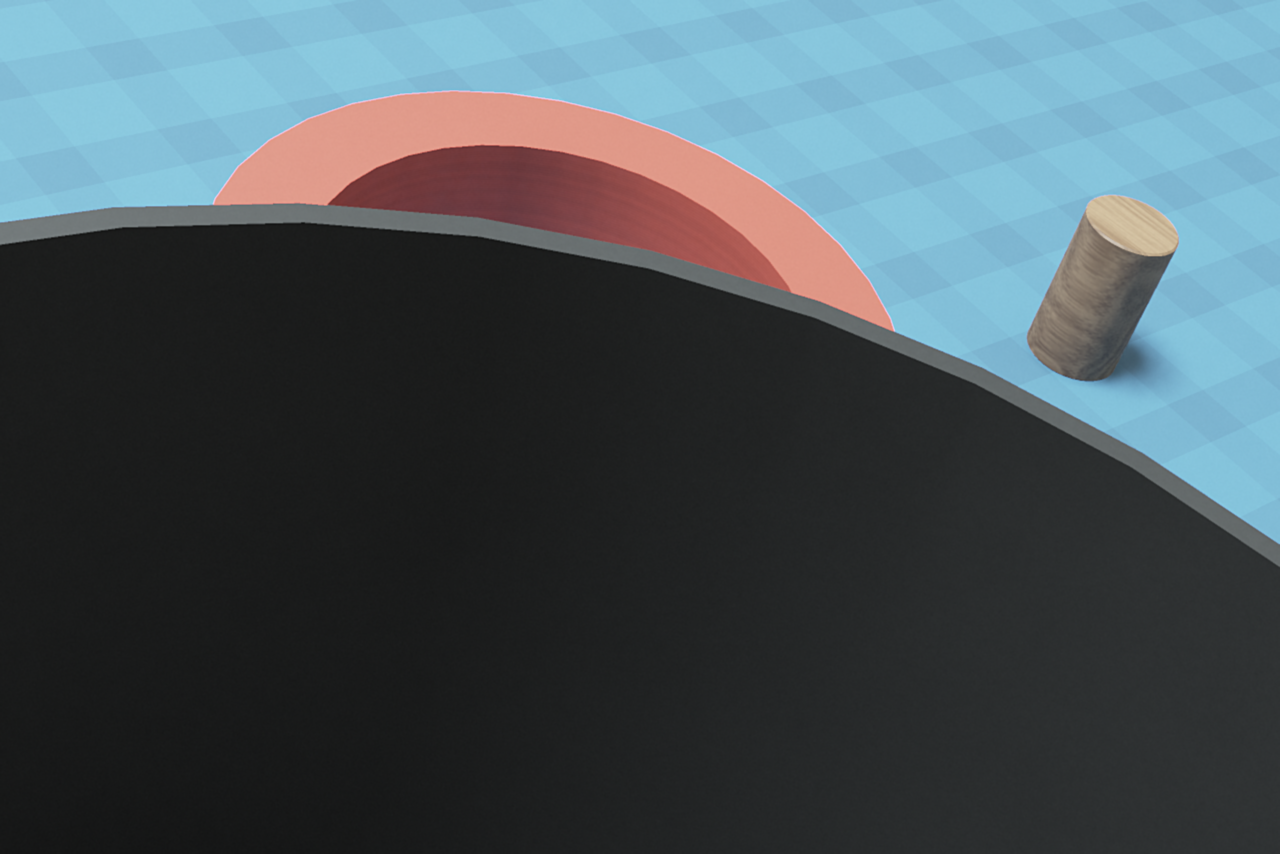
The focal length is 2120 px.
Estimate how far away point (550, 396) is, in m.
0.217
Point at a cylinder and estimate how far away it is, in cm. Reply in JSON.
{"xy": [1102, 287], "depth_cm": 39.7}
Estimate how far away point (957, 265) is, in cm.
43.1
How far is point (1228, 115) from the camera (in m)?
0.508
